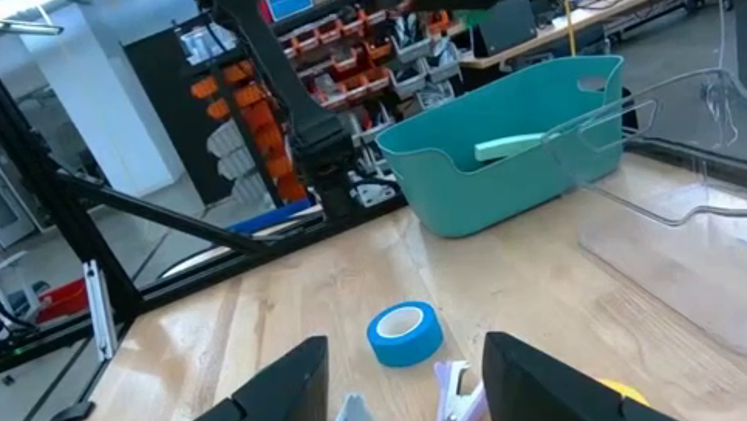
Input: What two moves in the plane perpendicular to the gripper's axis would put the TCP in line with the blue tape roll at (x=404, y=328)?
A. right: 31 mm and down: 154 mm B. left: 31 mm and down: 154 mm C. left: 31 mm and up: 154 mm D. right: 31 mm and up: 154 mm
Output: A
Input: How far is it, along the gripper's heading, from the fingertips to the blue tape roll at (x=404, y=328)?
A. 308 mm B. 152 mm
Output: A
